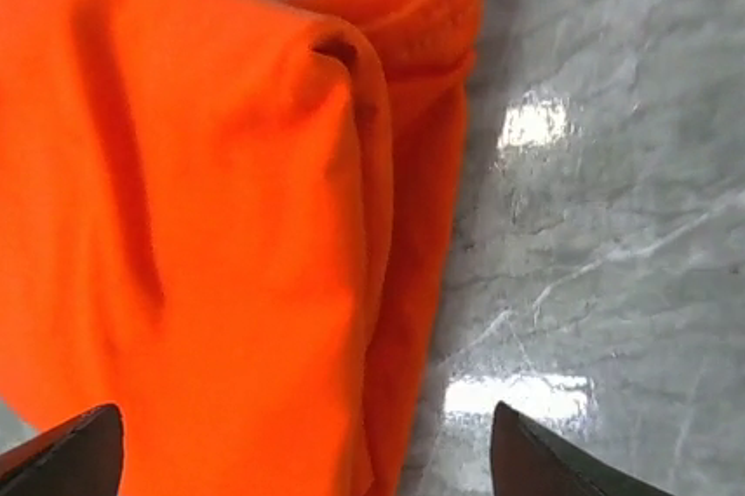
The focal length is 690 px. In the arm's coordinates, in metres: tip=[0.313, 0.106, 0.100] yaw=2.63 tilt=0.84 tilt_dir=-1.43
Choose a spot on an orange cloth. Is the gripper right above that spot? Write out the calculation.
Orange cloth: pixel (195, 253)
Spot straight below the gripper: (468, 340)
Offset right in the picture ≈ -0.087 m
Offset up in the picture ≈ 0.026 m
Picture right, in the arm's axes = (cos(yaw), sin(yaw)) = (cos(2.63), sin(2.63)) = (-0.872, 0.490)
Picture up, in the arm's axes = (-sin(yaw), cos(yaw)) = (-0.490, -0.872)
Move = offset right · picture right + offset up · picture up = -0.087 · (-0.872, 0.490) + 0.026 · (-0.490, -0.872) = (0.063, -0.065) m
Goal = tip + move = (0.313, 0.106) + (0.063, -0.065) = (0.376, 0.041) m
Length of the move = √(0.063² + (-0.065)²) = 0.091 m
Lined up (within 0.02 m)? 0.091 ≥ 0.02, so no
